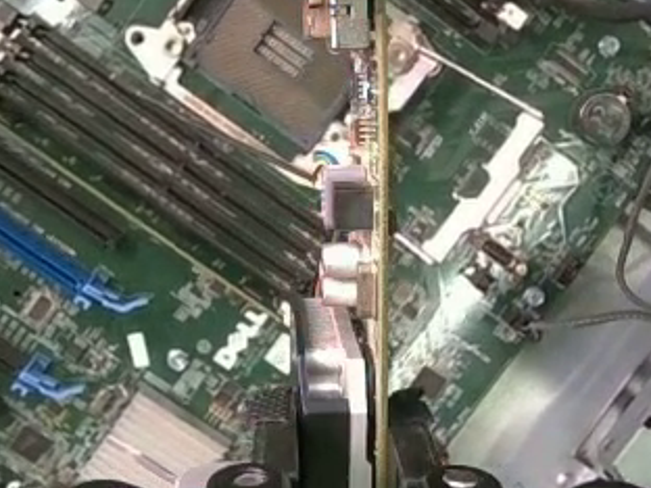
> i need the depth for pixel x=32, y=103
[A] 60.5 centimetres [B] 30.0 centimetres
[B]
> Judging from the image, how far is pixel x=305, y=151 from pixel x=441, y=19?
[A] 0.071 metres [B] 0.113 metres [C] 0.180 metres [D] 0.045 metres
[A]
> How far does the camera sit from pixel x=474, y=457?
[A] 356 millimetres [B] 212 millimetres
[A]
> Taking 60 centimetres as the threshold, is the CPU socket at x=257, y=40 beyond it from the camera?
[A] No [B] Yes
[A]
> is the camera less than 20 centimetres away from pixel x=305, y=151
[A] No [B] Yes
[A]
